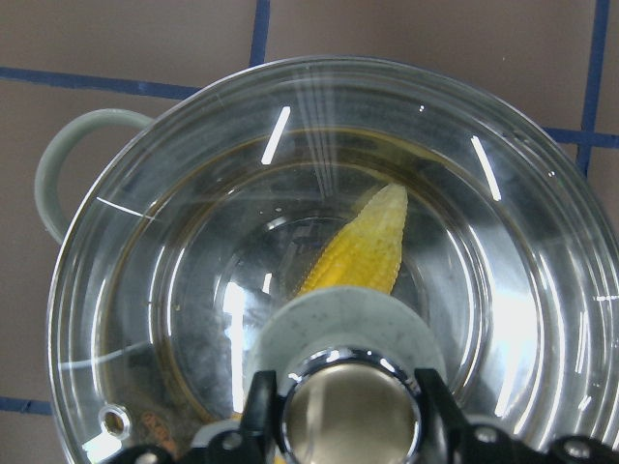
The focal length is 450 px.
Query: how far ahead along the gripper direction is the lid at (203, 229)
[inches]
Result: 3.8 inches
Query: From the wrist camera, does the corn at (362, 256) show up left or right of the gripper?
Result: right
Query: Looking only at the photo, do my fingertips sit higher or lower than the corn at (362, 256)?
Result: lower
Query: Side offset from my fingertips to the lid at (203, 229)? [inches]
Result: left: 2.9 inches
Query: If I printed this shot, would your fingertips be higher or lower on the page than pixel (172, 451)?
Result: higher
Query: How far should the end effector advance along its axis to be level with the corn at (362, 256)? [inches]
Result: 2.7 inches
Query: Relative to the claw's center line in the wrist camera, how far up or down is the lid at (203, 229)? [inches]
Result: up: 2.0 inches
